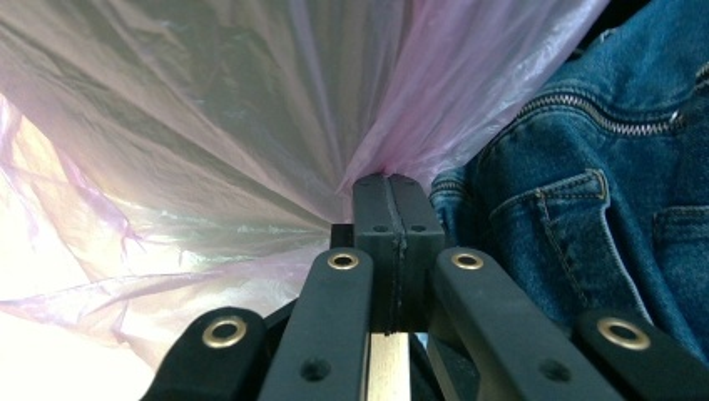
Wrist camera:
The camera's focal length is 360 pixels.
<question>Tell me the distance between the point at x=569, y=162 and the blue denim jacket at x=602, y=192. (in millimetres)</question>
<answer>22 mm</answer>
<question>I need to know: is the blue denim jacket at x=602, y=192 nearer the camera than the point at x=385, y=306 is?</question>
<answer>no</answer>
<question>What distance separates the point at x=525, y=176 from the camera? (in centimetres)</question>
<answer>20.0 cm</answer>
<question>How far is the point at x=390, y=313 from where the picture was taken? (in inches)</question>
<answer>3.4 in</answer>
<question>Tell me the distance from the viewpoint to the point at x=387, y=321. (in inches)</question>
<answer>3.4 in</answer>
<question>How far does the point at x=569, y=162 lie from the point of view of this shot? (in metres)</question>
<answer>0.181 m</answer>
